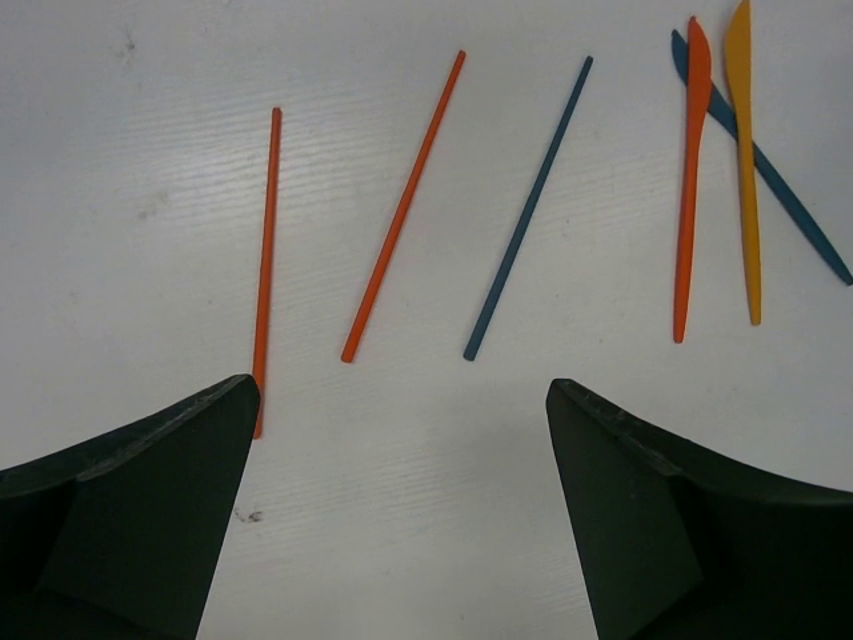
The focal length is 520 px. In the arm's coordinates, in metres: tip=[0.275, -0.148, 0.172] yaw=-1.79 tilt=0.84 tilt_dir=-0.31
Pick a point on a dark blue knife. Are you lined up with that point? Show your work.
Dark blue knife: at (785, 200)
Going straight down, the gripper lands at: (386, 343)
Error right in the image: about 0.240 m
Error up in the image: about 0.085 m
Image right, in the arm's axes = (cos(yaw), sin(yaw)) = (cos(-1.79), sin(-1.79)) = (-0.217, -0.976)
Image up, in the arm's axes = (-sin(yaw), cos(yaw)) = (0.976, -0.217)
Move = error right * image right + error up * image up = 0.240 * (-0.217, -0.976) + 0.085 * (0.976, -0.217) = (0.031, -0.253) m
New position = tip + move = (0.275, -0.148) + (0.031, -0.253) = (0.306, -0.401) m
Length of the move = sqrt(0.031^2 + (-0.253)^2) = 0.255 m
Lined up (within 0.02 m)? 0.255 >= 0.02, so no
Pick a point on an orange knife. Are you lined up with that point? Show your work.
Orange knife: at (689, 174)
Going straight down, the gripper lands at: (386, 343)
Error right in the image: about 0.178 m
Error up in the image: about 0.100 m
Image right, in the arm's axes = (cos(yaw), sin(yaw)) = (cos(-1.79), sin(-1.79)) = (-0.217, -0.976)
Image up, in the arm's axes = (-sin(yaw), cos(yaw)) = (0.976, -0.217)
Move = error right * image right + error up * image up = 0.178 * (-0.217, -0.976) + 0.100 * (0.976, -0.217) = (0.059, -0.195) m
New position = tip + move = (0.275, -0.148) + (0.059, -0.195) = (0.334, -0.343) m
Length of the move = sqrt(0.059^2 + (-0.195)^2) = 0.204 m
Lined up (within 0.02 m)? 0.204 >= 0.02, so no
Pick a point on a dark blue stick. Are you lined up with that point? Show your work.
Dark blue stick: at (529, 207)
Going straight down, the gripper lands at: (386, 343)
Error right in the image: about 0.083 m
Error up in the image: about 0.079 m
Image right, in the arm's axes = (cos(yaw), sin(yaw)) = (cos(-1.79), sin(-1.79)) = (-0.217, -0.976)
Image up, in the arm's axes = (-sin(yaw), cos(yaw)) = (0.976, -0.217)
Move = error right * image right + error up * image up = 0.083 * (-0.217, -0.976) + 0.079 * (0.976, -0.217) = (0.059, -0.098) m
New position = tip + move = (0.275, -0.148) + (0.059, -0.098) = (0.334, -0.246) m
Length of the move = sqrt(0.059^2 + (-0.098)^2) = 0.114 m
Lined up (within 0.02 m)? 0.114 >= 0.02, so no
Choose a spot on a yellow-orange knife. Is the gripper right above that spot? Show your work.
Yellow-orange knife: at (744, 160)
Going straight down, the gripper lands at: (386, 343)
Error right in the image: about 0.210 m
Error up in the image: about 0.108 m
Image right, in the arm's axes = (cos(yaw), sin(yaw)) = (cos(-1.79), sin(-1.79)) = (-0.217, -0.976)
Image up, in the arm's axes = (-sin(yaw), cos(yaw)) = (0.976, -0.217)
Move = error right * image right + error up * image up = 0.210 * (-0.217, -0.976) + 0.108 * (0.976, -0.217) = (0.060, -0.228) m
New position = tip + move = (0.275, -0.148) + (0.060, -0.228) = (0.335, -0.376) m
Length of the move = sqrt(0.060^2 + (-0.228)^2) = 0.236 m
Lined up (within 0.02 m)? 0.236 >= 0.02, so no
